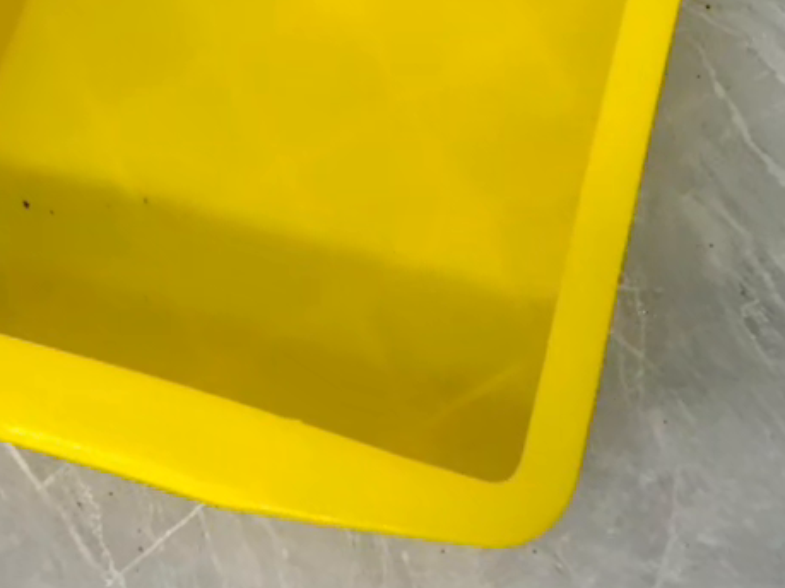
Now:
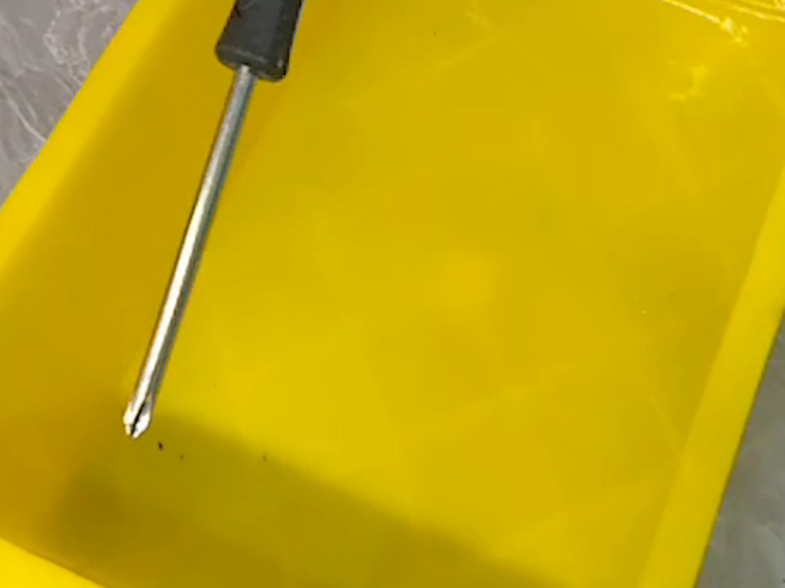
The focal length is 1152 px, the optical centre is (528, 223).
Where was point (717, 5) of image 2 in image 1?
out of view
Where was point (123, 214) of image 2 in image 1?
out of view
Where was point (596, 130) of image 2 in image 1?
out of view
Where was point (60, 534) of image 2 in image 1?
out of view
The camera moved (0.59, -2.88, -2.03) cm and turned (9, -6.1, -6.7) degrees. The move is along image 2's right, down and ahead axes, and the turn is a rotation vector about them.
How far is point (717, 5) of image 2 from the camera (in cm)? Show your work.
Match in image 1: out of view, so can't triangulate
Depth by eye ≈ 36.1 cm
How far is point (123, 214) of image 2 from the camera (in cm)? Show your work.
Match in image 1: out of view, so can't triangulate
Depth by eye ≈ 30.2 cm
